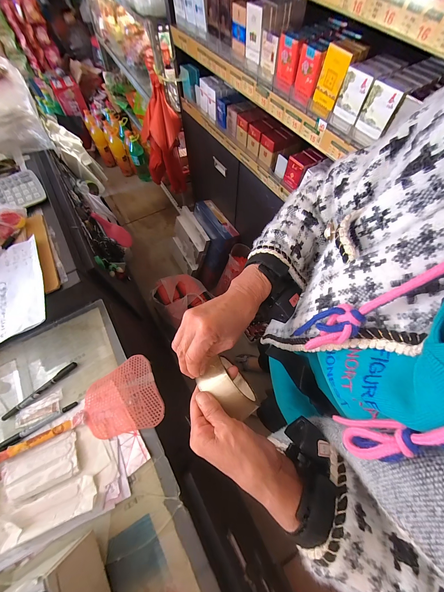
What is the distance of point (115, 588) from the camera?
1.005 ft

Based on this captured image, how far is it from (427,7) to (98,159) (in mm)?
2362

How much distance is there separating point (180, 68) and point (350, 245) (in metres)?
1.041

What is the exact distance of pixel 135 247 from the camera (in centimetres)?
145.9

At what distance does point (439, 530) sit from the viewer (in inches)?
5.37

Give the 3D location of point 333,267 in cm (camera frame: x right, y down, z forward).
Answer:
(11.9, -3.1, 23.4)

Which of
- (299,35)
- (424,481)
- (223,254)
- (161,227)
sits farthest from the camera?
(161,227)

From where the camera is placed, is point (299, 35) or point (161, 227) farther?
point (161, 227)

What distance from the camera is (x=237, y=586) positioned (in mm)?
342

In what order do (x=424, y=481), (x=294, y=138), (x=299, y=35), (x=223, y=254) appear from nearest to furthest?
(x=424, y=481) < (x=299, y=35) < (x=294, y=138) < (x=223, y=254)

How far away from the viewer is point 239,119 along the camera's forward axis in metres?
0.684

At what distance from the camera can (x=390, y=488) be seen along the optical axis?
0.168 metres

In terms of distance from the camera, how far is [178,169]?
3.971 ft

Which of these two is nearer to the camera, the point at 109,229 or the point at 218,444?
the point at 218,444

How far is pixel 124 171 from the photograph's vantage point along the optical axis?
5.907 ft

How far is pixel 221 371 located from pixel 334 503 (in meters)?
0.159

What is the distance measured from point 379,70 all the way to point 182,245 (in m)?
1.025

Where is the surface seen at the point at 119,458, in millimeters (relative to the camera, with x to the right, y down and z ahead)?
(-171, 270, 365)

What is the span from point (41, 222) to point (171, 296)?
67.5 centimetres

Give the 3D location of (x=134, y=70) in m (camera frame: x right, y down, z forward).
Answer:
(-0.513, -1.327, 1.289)

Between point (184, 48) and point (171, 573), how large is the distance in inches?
51.04

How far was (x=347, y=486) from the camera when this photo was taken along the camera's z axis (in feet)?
0.693

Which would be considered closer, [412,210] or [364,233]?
[412,210]
